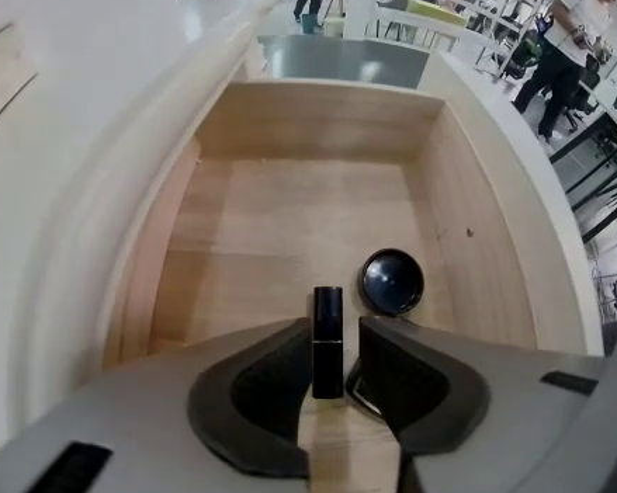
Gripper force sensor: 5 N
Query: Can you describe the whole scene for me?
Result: A gripper reaches into a pale wooden drawer that holds a slim black tube and a round black object. The drawer is part of white furniture. In the background is a bright room with furniture and people standing.
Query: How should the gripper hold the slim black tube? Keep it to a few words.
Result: Gently, by its sides.
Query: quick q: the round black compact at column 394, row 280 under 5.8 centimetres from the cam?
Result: no
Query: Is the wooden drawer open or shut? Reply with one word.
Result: Open
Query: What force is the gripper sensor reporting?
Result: The gripper force sensor reports 5 N.
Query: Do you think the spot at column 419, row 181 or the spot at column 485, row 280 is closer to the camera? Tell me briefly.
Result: Closer: the spot at column 485, row 280
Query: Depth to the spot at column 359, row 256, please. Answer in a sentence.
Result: The depth is 15.7 centimetres.
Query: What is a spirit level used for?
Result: A spirit level is used to check whether a surface is perfectly horizontal or vertical.
